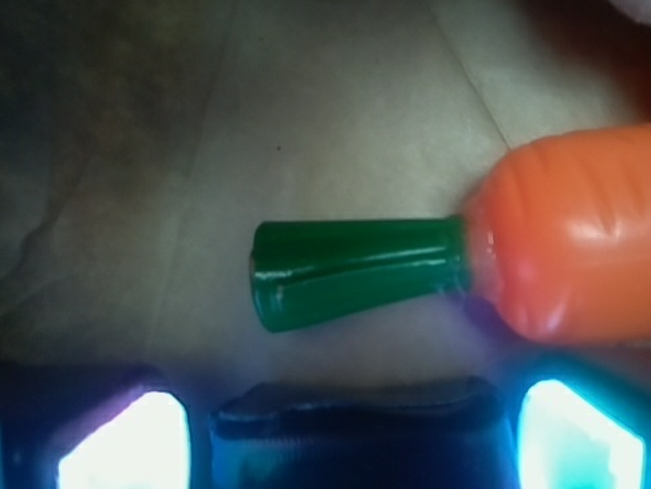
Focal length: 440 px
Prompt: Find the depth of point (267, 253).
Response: 7.5 cm.

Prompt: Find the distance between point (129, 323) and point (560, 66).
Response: 10.3 cm.

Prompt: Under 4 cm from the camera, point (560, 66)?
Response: No.

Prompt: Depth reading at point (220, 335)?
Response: 9.4 cm.

